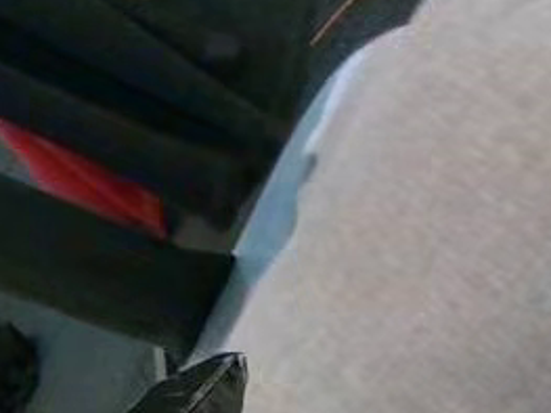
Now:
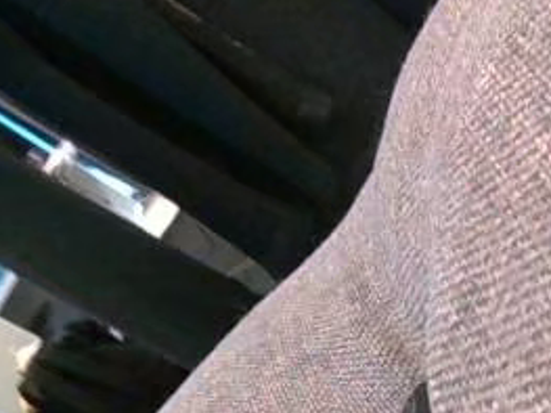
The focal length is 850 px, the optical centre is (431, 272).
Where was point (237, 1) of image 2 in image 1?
out of view
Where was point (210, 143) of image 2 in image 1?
[122, 93]
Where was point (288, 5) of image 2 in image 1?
out of view
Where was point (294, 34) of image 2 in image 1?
out of view
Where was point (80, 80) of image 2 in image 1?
out of view
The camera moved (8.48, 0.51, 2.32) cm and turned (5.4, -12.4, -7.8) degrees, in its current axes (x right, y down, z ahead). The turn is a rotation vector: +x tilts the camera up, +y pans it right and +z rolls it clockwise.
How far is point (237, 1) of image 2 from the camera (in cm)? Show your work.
Match in image 1: out of view, so can't triangulate
Depth by eye ≈ 59.9 cm
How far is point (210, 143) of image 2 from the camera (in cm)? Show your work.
Match in image 1: (122, 93)
Lens distortion: small
With the camera's turn undone = (122, 93) rotated by (-5.4, 12.4, 7.8) degrees = (340, 157)
Shift in x = 340 − 210 = 130 px
Pixels from centre = 340 − 431 = -91 px
Depth = (focal length × move right − pixels from centre × move ahead) / shift = (850 × 8.48 − (-91) × 2.32) / 130 = (7208 − (-211.12)) / 130 = 7419.12 / 130 = 57.1 cm
